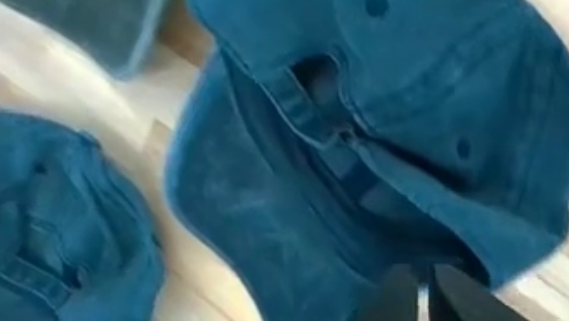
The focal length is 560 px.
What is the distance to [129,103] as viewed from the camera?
371mm

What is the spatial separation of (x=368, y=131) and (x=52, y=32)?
23.6cm

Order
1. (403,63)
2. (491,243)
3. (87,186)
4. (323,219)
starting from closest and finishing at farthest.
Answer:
1. (491,243)
2. (403,63)
3. (323,219)
4. (87,186)

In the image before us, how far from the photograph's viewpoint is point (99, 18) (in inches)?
13.84

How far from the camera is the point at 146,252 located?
36.7 cm

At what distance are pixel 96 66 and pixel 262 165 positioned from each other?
13.5cm

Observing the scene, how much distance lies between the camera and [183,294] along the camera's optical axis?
0.39 metres

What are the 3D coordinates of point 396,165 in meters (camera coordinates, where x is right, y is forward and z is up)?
(0.049, 0.244, -0.002)

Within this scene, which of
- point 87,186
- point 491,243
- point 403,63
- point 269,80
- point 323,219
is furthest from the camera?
point 87,186

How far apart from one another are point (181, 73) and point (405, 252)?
6.54 inches

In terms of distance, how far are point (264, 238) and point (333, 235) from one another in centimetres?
4.6

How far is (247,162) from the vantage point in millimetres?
311

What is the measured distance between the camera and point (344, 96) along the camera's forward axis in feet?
0.81

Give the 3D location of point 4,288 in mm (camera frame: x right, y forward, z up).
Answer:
(-198, 435, -93)

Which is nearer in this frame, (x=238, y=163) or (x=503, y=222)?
(x=503, y=222)

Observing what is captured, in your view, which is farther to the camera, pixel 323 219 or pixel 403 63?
pixel 323 219

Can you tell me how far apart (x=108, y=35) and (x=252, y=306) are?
182mm

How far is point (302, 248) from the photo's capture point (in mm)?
315

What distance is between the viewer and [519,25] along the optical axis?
0.750 feet

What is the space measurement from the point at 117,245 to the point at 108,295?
3.3 cm

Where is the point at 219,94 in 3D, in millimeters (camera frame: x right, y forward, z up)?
(-30, 282, 31)

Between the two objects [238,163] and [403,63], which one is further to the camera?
[238,163]

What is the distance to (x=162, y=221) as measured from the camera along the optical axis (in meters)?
0.38
